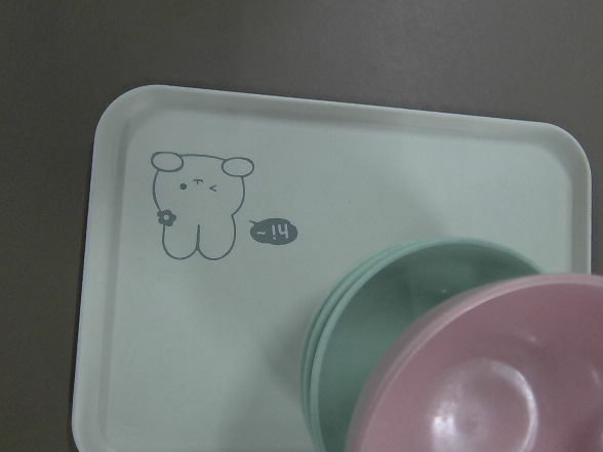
How far from the camera would you say point (280, 171) is? No need to be exact. Don't use digits.

Two hundred ninety millimetres.

Give the depth of point (565, 426) relative to the camera. No need to be exact. Don't use digits.

Two hundred fourteen millimetres.

Figure out whether point (424, 156) or point (454, 370) is nearer the camera.

Point (454, 370).

So how far away from us is point (16, 67) in this picture? No need to be exact. Don't use digits.

Two hundred seventy-six millimetres.

depth of point (286, 286)
No need to be exact. Don't use digits.

Two hundred eighty-six millimetres.

Point (278, 353) is how far from the camera? No need to be exact. Don't use digits.

Two hundred eighty-three millimetres.

How far is point (424, 156) from point (565, 426)? No need to be exact. Don't use digits.

One hundred sixty-eight millimetres.

